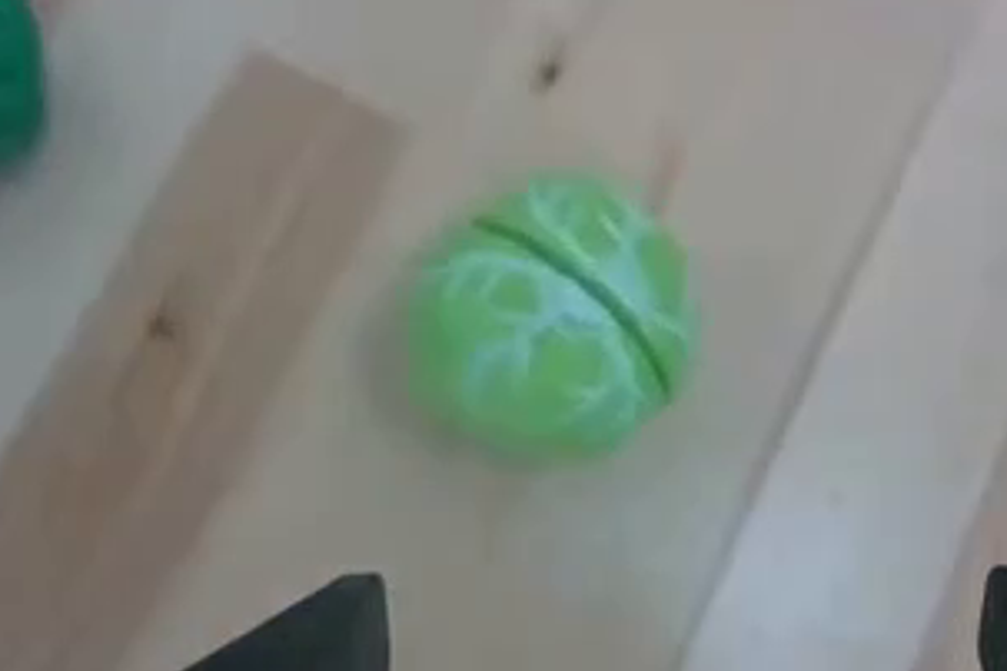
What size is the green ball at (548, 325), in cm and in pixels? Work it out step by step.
Physical size ≈ 4.8 cm
Opposite edges: (452, 422), (654, 220)
Size in pixels = sqrt((654 - 452)^2 + (422 - 220)^2) = 286 px
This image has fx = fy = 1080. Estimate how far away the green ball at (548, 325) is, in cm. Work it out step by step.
Depth = focal length * physical size / size in pixels = 1080 * 4.8 / 286 = 18.1 cm
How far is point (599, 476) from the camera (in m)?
0.21
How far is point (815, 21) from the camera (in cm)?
23.5
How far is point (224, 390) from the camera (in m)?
0.20
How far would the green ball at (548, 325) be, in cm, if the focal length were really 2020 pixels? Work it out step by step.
Depth = focal length * physical size / size in pixels = 2020 * 4.8 / 286 = 33.9 cm
